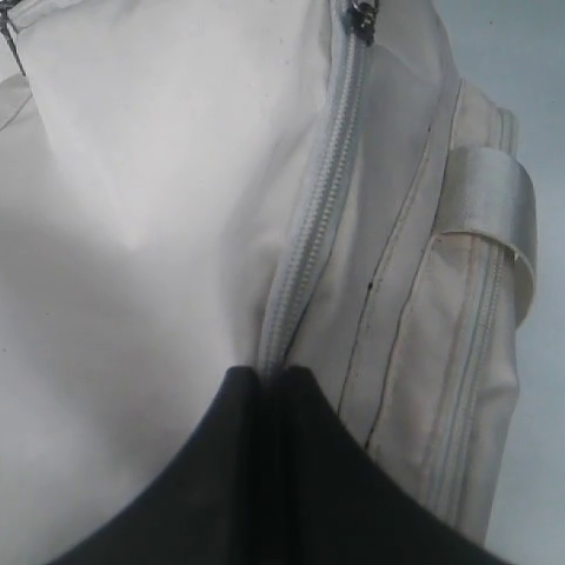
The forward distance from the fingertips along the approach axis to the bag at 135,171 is 133 mm.
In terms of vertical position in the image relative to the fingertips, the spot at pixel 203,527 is further down.
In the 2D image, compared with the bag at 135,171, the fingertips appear lower.
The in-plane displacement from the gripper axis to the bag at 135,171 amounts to 53 mm left and 21 mm up.
